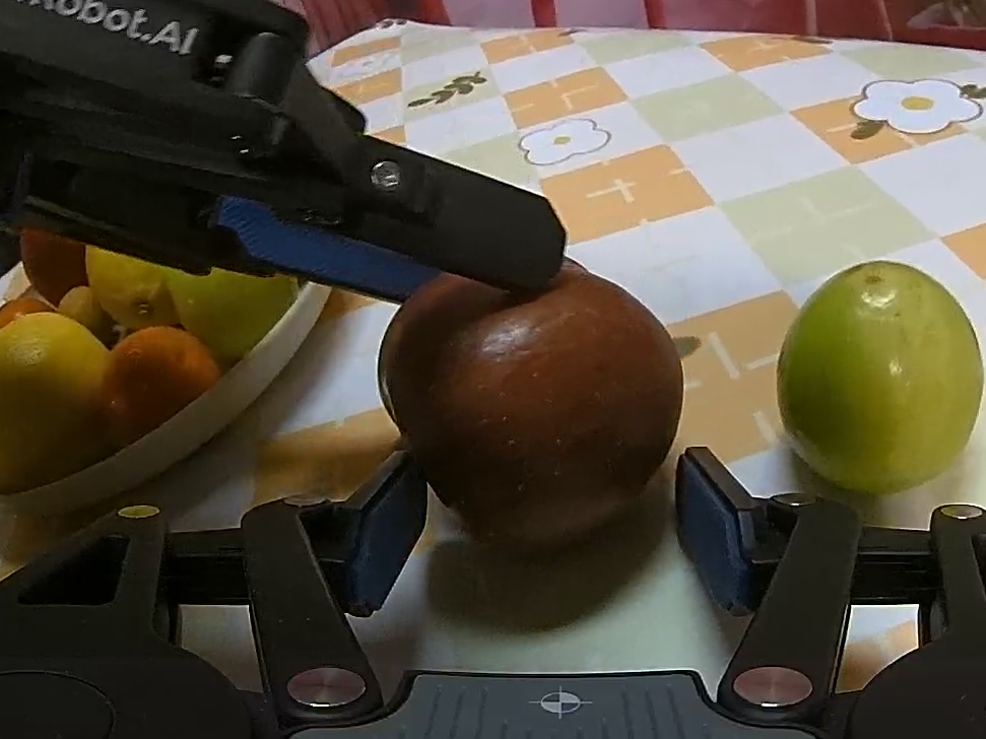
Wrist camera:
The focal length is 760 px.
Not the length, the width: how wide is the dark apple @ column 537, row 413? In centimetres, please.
The dark apple @ column 537, row 413: about 4.8 cm.

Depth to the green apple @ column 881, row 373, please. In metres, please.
Maybe 0.134 m.

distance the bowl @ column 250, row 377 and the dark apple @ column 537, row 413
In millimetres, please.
~123 mm

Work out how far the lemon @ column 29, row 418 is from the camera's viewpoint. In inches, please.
The camera is 7.3 in from the lemon @ column 29, row 418.

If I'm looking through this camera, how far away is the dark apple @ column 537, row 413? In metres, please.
Around 0.120 m.

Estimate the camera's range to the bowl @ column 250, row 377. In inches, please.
Roughly 8.2 in from the viewpoint.

